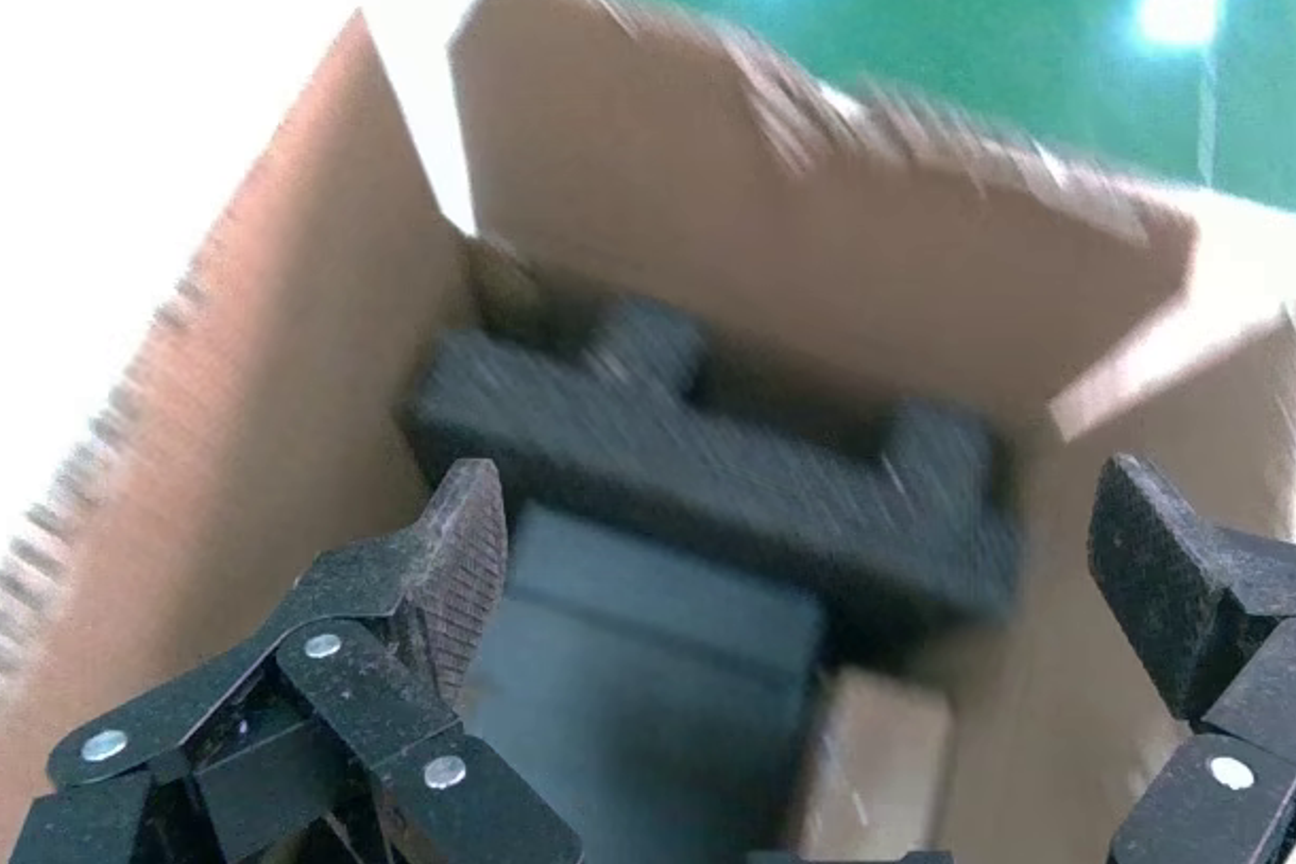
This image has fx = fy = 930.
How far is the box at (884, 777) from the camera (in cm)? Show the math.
True size ≈ 6.5 cm
Edge pixels: (806, 757), (942, 793)
Apparent size = √((942 - 806)² + (793 - 757)²) = 141 px
Distance = focal length · true size / apparent size = 930 · 6.5 / 141 = 42.9 cm
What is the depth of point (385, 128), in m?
0.303
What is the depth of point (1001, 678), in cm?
41.1
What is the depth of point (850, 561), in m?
0.392
